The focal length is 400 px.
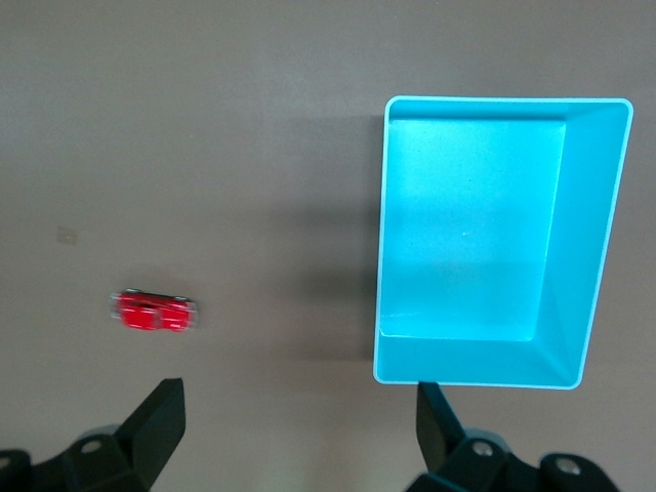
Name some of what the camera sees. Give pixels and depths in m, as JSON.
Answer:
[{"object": "empty blue box", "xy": [579, 308], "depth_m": 0.448}]

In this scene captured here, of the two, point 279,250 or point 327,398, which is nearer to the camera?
point 279,250

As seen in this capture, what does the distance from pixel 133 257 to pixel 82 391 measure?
9.45 inches

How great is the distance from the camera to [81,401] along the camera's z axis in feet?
1.995

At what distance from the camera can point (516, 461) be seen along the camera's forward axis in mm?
107

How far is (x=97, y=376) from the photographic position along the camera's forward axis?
1.956ft

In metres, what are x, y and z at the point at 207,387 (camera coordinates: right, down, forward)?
(-0.184, 0.210, 0.592)

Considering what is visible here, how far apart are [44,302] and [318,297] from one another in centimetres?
39.9

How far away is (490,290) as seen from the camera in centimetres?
53.4

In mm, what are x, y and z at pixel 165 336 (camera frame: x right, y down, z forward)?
(-240, 130, 575)

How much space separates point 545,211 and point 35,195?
2.218 feet

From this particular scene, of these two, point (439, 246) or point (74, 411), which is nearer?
point (439, 246)

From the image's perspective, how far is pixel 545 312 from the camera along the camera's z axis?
1.705 feet

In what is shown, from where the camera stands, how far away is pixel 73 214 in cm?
53.5

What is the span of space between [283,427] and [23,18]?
0.640 m

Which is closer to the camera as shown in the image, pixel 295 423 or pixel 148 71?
pixel 148 71

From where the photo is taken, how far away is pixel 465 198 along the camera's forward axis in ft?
1.661

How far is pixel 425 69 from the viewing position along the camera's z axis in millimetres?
471
